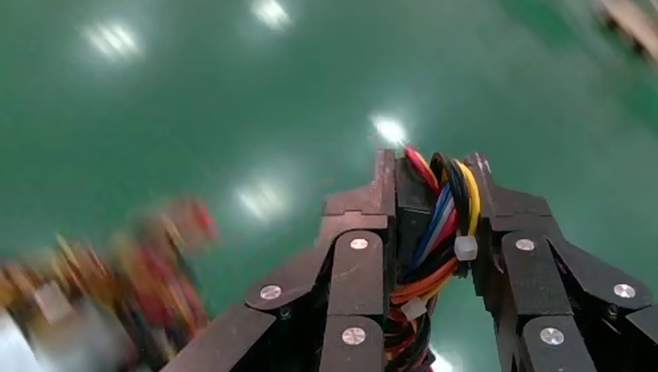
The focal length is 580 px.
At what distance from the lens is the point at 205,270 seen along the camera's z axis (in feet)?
5.520

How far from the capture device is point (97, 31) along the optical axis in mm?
2014

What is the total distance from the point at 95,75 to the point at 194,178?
46.4 centimetres

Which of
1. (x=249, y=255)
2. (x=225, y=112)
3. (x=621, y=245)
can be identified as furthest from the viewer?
(x=621, y=245)

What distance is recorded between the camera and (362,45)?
2.750 metres

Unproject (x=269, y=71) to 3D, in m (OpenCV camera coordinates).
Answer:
(-0.230, -0.454, 2.310)

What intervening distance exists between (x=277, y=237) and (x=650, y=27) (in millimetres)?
4103

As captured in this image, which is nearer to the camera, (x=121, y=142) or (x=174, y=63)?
(x=121, y=142)

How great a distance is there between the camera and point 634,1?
4.468 meters

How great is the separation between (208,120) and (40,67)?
0.511 m

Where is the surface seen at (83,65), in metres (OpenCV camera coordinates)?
(-0.767, -0.380, 1.900)

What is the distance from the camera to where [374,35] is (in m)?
2.848

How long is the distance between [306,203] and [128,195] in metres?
0.569

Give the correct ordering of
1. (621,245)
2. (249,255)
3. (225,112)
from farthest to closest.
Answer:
1. (621,245)
2. (225,112)
3. (249,255)

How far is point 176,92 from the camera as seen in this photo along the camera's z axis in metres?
2.018

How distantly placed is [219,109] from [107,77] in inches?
14.45

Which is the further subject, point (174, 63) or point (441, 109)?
point (441, 109)

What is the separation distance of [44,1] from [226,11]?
675 millimetres

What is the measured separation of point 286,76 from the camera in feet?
7.706

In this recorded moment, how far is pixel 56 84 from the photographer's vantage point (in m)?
1.814

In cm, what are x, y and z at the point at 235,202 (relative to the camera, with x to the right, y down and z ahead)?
(-28.6, 5.1, 186.8)

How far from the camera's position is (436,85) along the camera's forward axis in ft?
9.344

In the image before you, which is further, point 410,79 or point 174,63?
point 410,79
